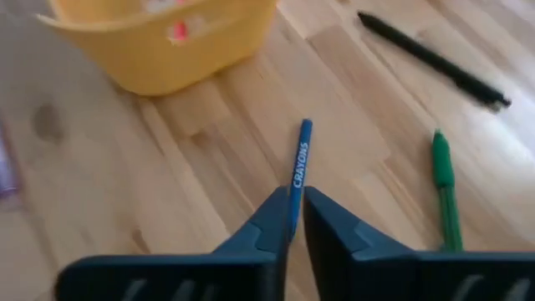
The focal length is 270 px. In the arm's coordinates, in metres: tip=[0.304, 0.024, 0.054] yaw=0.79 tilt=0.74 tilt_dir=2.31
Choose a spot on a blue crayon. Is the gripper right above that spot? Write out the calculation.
Blue crayon: at (298, 170)
Spot straight below the gripper: (283, 220)
Error right in the picture ~ 0.011 m
Error up in the picture ~ 0.032 m
Picture right, in the arm's axes = (cos(yaw), sin(yaw)) = (cos(0.79), sin(0.79)) = (0.704, 0.710)
Picture up, in the arm's axes = (-sin(yaw), cos(yaw)) = (-0.710, 0.704)
Move = error right * picture right + error up * picture up = 0.011 * (0.704, 0.710) + 0.032 * (-0.710, 0.704) = (-0.015, 0.030) m
Target = tip + move = (0.304, 0.024) + (-0.015, 0.030) = (0.289, 0.054) m
Distance to move = sqrt((-0.015)**2 + 0.030**2) = 0.034 m
Lined up (within 0.02 m)? 0.034 >= 0.02, so no
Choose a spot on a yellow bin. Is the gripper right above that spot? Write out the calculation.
Yellow bin: at (167, 58)
Spot straight below the gripper: (283, 220)
Error right in the picture ~ -0.071 m
Error up in the picture ~ 0.086 m
Picture right, in the arm's axes = (cos(yaw), sin(yaw)) = (cos(0.79), sin(0.79)) = (0.704, 0.710)
Picture up, in the arm's axes = (-sin(yaw), cos(yaw)) = (-0.710, 0.704)
Move = error right * picture right + error up * picture up = -0.071 * (0.704, 0.710) + 0.086 * (-0.710, 0.704) = (-0.111, 0.010) m
Target = tip + move = (0.304, 0.024) + (-0.111, 0.010) = (0.193, 0.034) m
Distance to move = sqrt((-0.111)**2 + 0.010**2) = 0.111 m
Lined up (within 0.02 m)? 0.111 >= 0.02, so no
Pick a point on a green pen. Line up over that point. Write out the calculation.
Green pen: at (444, 188)
Spot straight below the gripper: (283, 220)
Error right in the picture ~ 0.112 m
Error up in the picture ~ 0.022 m
Picture right, in the arm's axes = (cos(yaw), sin(yaw)) = (cos(0.79), sin(0.79)) = (0.704, 0.710)
Picture up, in the arm's axes = (-sin(yaw), cos(yaw)) = (-0.710, 0.704)
Move = error right * picture right + error up * picture up = 0.112 * (0.704, 0.710) + 0.022 * (-0.710, 0.704) = (0.063, 0.095) m
Target = tip + move = (0.304, 0.024) + (0.063, 0.095) = (0.367, 0.119) m
Distance to move = sqrt(0.063**2 + 0.095**2) = 0.114 m
Lined up already (within 0.02 m)? 0.114 >= 0.02, so no
